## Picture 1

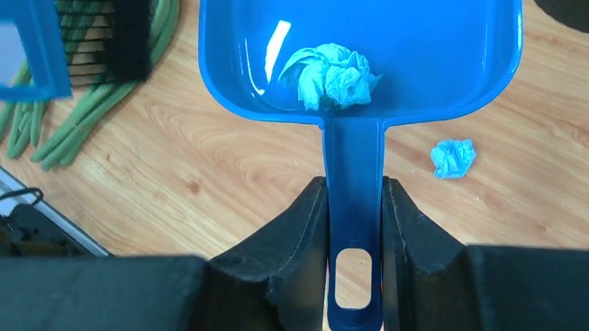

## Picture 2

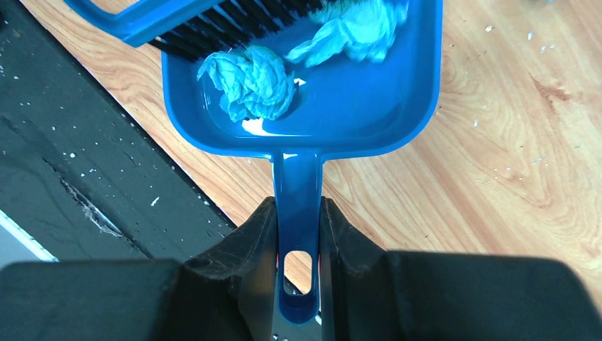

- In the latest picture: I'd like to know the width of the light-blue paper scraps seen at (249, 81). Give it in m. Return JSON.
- {"result_m": 0.04}
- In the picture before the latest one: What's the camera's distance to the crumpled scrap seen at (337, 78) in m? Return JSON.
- {"result_m": 0.14}
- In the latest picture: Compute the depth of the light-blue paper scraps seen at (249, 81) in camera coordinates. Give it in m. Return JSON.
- {"result_m": 0.13}
